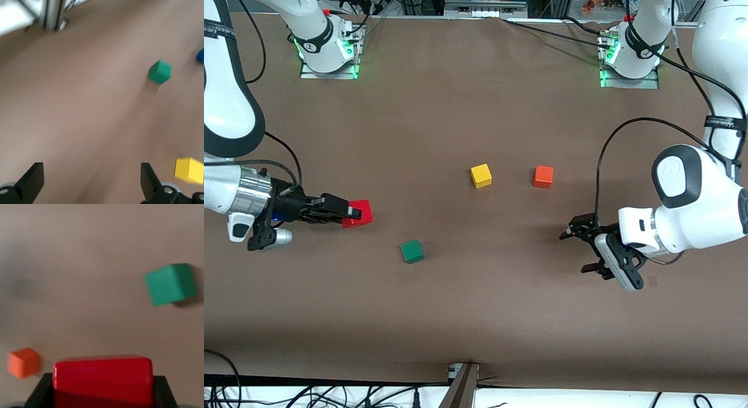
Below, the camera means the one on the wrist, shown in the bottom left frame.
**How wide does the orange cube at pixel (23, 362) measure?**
8.3 cm

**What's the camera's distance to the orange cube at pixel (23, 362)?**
62.1 cm

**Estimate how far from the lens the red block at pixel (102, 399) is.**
13.5 cm

